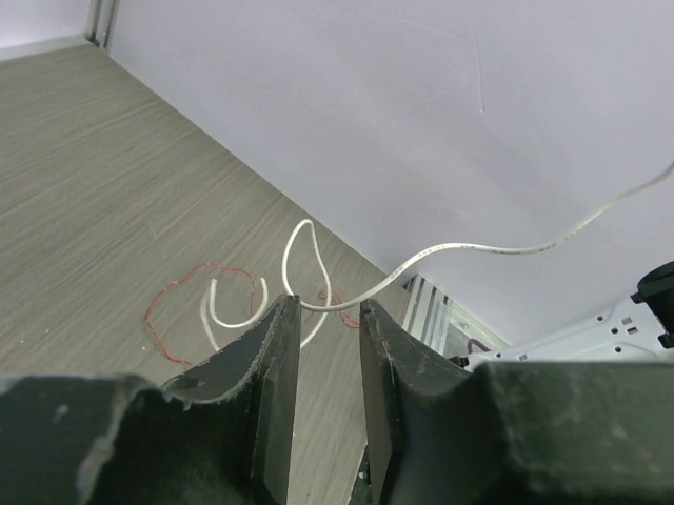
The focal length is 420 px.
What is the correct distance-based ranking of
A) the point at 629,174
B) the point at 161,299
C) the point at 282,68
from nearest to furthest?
1. the point at 161,299
2. the point at 629,174
3. the point at 282,68

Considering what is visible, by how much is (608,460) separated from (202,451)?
0.042m

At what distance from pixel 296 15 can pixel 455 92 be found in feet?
0.862

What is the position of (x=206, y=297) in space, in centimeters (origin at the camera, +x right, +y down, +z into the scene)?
(-16.7, 5.4, 52.7)

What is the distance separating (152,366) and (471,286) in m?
0.575

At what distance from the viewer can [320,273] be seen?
0.667 meters

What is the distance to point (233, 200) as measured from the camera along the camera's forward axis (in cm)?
65.4

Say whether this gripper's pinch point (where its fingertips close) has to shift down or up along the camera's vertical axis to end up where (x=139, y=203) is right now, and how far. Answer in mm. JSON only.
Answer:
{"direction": "up", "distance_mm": 87}

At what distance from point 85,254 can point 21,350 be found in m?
0.127

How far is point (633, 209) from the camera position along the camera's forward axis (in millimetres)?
615

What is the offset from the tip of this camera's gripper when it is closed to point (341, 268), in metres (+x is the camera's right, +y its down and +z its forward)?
(0.010, 0.005, 0.552)

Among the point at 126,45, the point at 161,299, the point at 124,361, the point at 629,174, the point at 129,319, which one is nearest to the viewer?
the point at 124,361

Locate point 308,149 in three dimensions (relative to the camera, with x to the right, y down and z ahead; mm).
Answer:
(-53, -185, 729)

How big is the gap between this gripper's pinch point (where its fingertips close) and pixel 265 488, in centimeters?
7.8

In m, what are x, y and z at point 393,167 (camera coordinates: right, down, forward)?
(0.093, -0.147, 0.699)

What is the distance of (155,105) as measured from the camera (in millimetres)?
685

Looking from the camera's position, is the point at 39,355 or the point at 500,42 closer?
the point at 39,355

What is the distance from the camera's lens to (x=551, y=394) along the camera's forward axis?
0.109 ft

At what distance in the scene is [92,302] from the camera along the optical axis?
1.455 ft

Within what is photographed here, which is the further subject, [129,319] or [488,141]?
[488,141]

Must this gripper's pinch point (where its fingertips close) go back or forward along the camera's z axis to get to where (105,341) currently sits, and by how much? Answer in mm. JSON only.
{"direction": "forward", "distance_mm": 279}

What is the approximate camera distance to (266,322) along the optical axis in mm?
113

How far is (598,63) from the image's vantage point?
528 millimetres

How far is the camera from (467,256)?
0.755 m

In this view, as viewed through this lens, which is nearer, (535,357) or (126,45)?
(535,357)

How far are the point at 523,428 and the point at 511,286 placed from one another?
31.16 inches

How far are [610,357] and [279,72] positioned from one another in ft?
1.968
